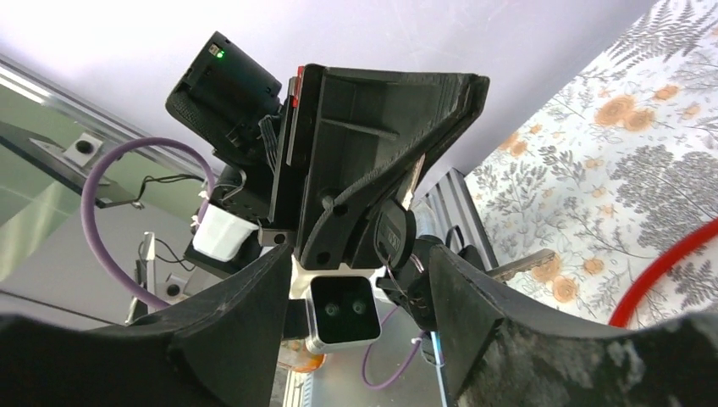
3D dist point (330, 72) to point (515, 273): 39 cm
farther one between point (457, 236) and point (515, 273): Point (457, 236)
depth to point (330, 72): 17 cm
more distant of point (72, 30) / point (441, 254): Point (72, 30)
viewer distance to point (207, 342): 7 cm
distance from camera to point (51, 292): 193 cm
